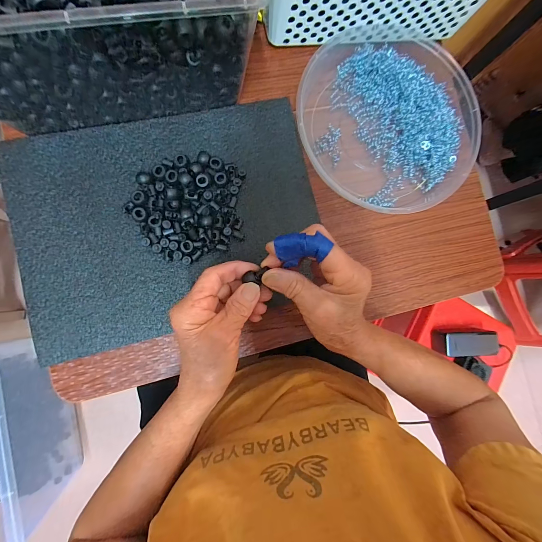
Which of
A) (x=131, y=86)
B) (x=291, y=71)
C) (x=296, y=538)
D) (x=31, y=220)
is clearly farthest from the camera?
(x=291, y=71)

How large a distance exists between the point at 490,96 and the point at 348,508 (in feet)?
3.905

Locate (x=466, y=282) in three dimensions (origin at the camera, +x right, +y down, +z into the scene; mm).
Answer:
(264, 15, 360)

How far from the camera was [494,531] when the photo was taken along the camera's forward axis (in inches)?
6.89

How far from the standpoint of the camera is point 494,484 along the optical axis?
0.679ft

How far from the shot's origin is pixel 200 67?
0.259 meters

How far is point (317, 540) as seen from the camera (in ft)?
0.572

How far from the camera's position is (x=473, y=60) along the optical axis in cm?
68.1

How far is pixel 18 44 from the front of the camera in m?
0.200

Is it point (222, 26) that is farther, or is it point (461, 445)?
point (461, 445)

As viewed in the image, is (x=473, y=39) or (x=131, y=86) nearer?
(x=131, y=86)

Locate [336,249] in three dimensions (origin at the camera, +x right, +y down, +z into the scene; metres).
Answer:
(0.052, -0.017, 0.210)

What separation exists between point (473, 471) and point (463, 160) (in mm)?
342

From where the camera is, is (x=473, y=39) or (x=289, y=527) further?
(x=473, y=39)

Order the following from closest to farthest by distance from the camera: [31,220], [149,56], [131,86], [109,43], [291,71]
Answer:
[109,43]
[149,56]
[131,86]
[31,220]
[291,71]

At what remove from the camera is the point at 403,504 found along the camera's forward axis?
0.188 metres

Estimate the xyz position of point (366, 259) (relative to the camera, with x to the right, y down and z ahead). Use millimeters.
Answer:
(127, -15, 352)

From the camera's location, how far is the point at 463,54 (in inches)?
27.44

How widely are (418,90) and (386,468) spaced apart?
0.424 metres

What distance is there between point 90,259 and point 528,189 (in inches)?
46.44

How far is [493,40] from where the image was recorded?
0.628 m

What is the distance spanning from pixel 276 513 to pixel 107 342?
0.746 feet

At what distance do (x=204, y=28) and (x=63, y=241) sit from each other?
0.252 metres
